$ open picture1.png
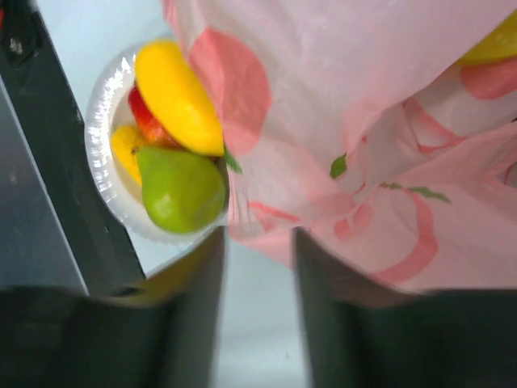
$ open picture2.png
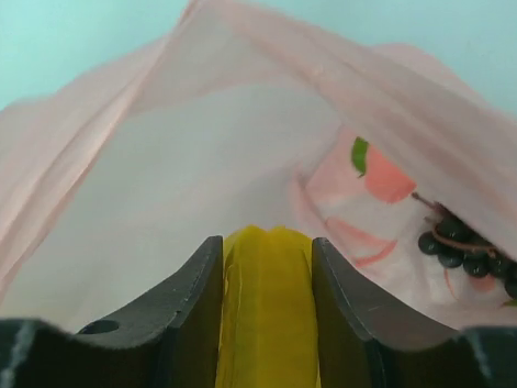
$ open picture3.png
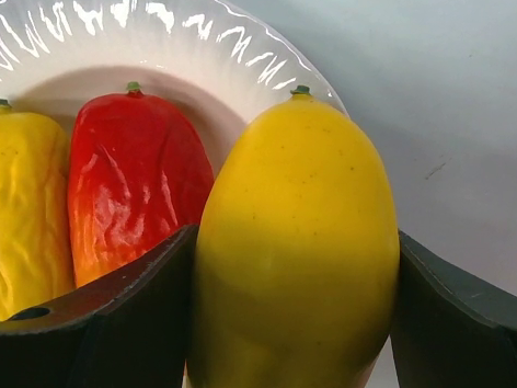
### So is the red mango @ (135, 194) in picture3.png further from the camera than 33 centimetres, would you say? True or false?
false

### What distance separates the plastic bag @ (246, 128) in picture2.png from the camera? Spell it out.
thirty-seven centimetres

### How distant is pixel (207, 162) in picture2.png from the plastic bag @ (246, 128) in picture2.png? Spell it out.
five centimetres

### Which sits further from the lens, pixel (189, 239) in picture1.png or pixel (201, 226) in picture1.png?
pixel (189, 239) in picture1.png

